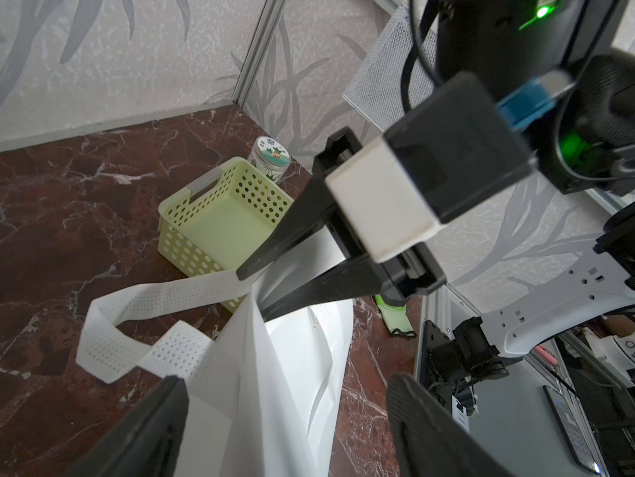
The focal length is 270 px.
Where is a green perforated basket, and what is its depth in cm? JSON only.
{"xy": [214, 225], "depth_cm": 47.4}
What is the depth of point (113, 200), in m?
0.41
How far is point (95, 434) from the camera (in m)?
0.26
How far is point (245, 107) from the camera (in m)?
0.84
